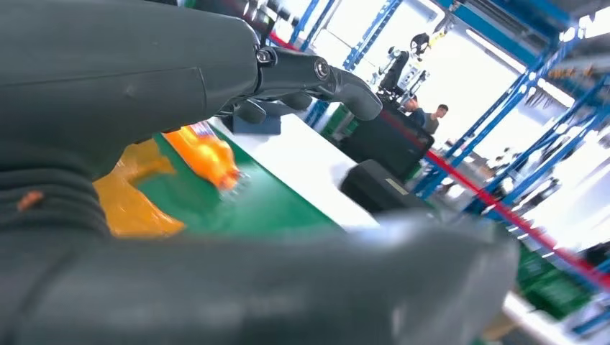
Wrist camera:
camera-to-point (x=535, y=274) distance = 7.6 feet
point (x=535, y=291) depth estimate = 7.6 feet
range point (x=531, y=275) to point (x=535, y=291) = 0.4 feet
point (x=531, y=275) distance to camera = 7.7 feet
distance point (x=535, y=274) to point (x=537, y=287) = 0.3 feet
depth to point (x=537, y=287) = 7.5 feet
